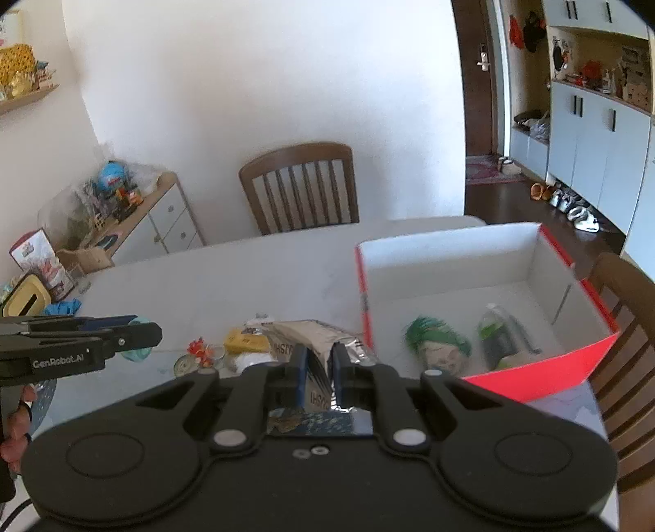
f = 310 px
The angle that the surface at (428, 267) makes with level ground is 87°.
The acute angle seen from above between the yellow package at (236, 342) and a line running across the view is 9°.
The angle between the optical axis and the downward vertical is 53°.
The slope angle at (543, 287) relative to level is 88°.
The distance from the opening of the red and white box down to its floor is 10.4 centimeters.
